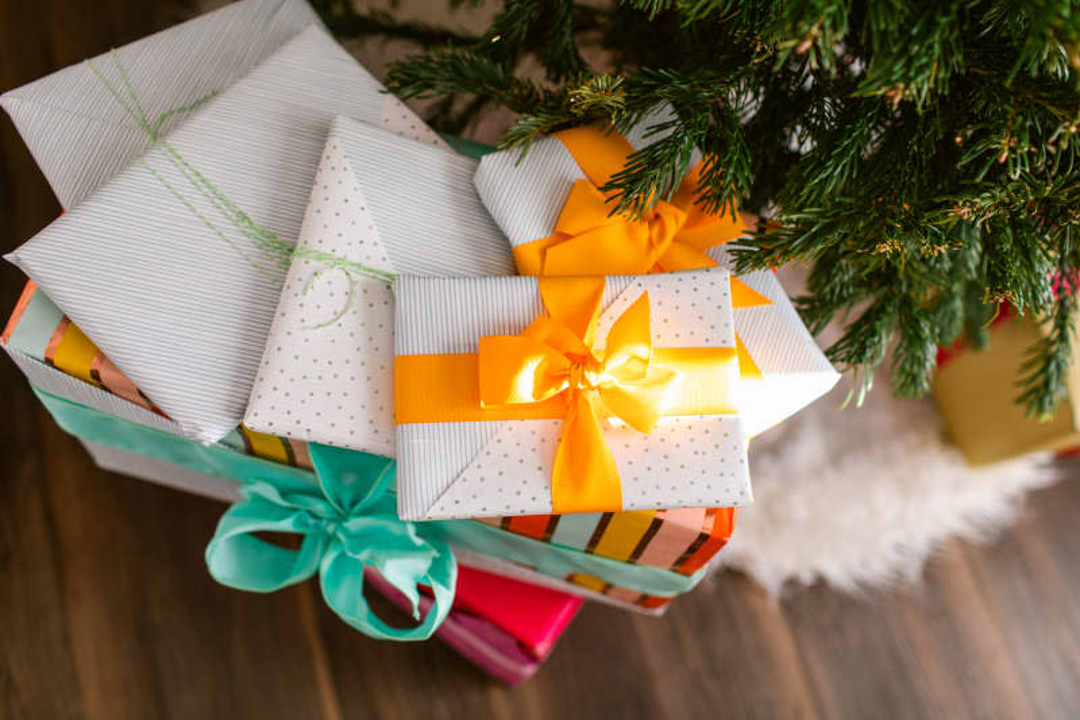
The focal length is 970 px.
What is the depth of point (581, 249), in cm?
53.9
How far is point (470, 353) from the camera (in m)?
0.52
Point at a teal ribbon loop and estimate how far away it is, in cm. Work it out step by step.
Position in the image: (334, 541)
Edges: (228, 511), (455, 576)
Span in pixels = sqrt((455 - 228)^2 + (576 - 511)^2) = 236 px
Physical span ≈ 14.2 cm
Depth = focal length * physical span / span in pixels = 970 * 14.2 / 236 = 58.4 cm
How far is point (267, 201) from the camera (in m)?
0.55
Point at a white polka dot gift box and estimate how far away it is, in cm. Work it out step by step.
Position in the image: (654, 242)
Edges: (505, 150), (832, 385)
Span in pixels = sqrt((832 - 505)^2 + (385 - 150)^2) = 403 px
Physical span ≈ 22.7 cm
Depth = focal length * physical span / span in pixels = 970 * 22.7 / 403 = 54.6 cm
